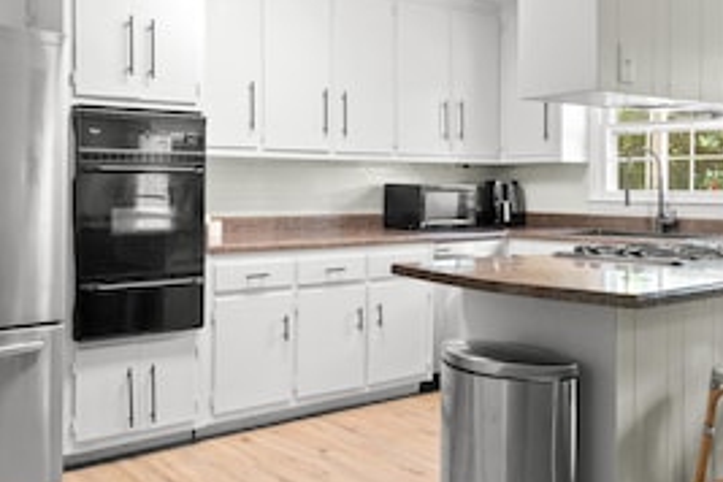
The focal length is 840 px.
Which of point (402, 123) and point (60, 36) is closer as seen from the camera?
point (60, 36)

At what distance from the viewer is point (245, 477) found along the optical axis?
3634 millimetres

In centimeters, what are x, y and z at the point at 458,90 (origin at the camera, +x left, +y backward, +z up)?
(-65, -577, 104)

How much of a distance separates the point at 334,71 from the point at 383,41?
47cm

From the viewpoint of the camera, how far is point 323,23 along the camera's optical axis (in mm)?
4932

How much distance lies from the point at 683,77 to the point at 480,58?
2.84 m

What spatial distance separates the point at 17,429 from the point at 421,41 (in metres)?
3.50

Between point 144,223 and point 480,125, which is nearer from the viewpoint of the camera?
point 144,223

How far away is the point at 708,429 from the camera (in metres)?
2.91

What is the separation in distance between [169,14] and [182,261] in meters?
1.17

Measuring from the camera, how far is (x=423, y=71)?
5.53 meters

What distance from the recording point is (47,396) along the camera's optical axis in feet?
11.0

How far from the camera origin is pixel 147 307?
150 inches

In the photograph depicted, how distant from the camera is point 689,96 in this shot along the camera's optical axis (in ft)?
10.5

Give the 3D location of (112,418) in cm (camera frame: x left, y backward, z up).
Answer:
(112, -377, -79)

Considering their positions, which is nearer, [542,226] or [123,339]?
[123,339]

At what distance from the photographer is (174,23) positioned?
3900mm

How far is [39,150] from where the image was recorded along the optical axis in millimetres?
3236

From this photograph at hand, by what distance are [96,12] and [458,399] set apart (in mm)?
2304

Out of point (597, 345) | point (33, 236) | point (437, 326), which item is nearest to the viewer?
point (597, 345)

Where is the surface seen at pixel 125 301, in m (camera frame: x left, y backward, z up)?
(1.06, -3.72, -0.26)

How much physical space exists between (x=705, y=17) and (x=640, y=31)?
1.52ft

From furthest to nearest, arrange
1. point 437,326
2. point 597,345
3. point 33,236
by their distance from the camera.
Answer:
point 437,326 → point 33,236 → point 597,345
